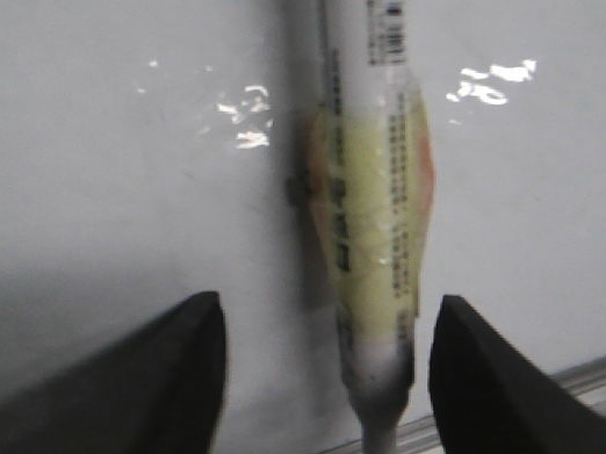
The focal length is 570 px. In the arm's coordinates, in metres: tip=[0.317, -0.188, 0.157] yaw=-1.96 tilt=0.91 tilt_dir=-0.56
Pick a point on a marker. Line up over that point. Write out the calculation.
Marker: pixel (370, 153)
Going straight down, the gripper lands at: (331, 334)
Error right in the image ≈ -0.002 m
Error up in the image ≈ 0.023 m
Image right, in the arm's axes = (cos(yaw), sin(yaw)) = (cos(-1.96), sin(-1.96)) = (-0.379, -0.925)
Image up, in the arm's axes = (-sin(yaw), cos(yaw)) = (0.925, -0.379)
Move = error right × image right + error up × image up = -0.002 × (-0.379, -0.925) + 0.023 × (0.925, -0.379) = (0.022, -0.007) m
Target = tip + move = (0.317, -0.188) + (0.022, -0.007) = (0.339, -0.195) m
Length of the move = √(0.022² + (-0.007)²) = 0.023 m
Lined up to begin with (within 0.02 m)? 0.023 ≥ 0.02, so no
